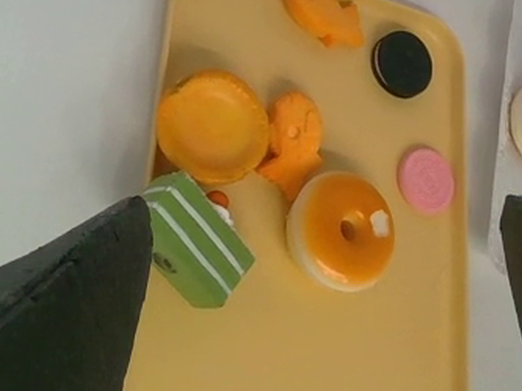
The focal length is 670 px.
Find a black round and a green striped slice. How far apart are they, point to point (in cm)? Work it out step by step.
Black round: pixel (401, 61), depth: about 46.2 cm
Green striped slice: pixel (197, 238), depth: about 32.7 cm
Offset across the image: about 15.3 cm
Depth offset = 46.2 - 32.7 = 13.5 cm
Straight-line distance = sqrt(offset across the image^2 + depth offset^2) = sqrt(15.3^2 + 13.5^2) = 20.4 cm
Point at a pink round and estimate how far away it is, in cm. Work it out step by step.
Location: (425, 179)
Opposite edges: (425, 146), (425, 213)
Size in the image = 213 - 146 = 67 px
Real size: about 4.6 cm
Depth = focal length * real size / size in the image = 670 * 4.6 / 67 = 46.0 cm
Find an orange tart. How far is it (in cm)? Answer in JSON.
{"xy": [212, 128], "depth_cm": 36.0}
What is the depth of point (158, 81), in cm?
36.7
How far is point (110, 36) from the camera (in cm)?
36.7
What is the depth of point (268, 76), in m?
0.412
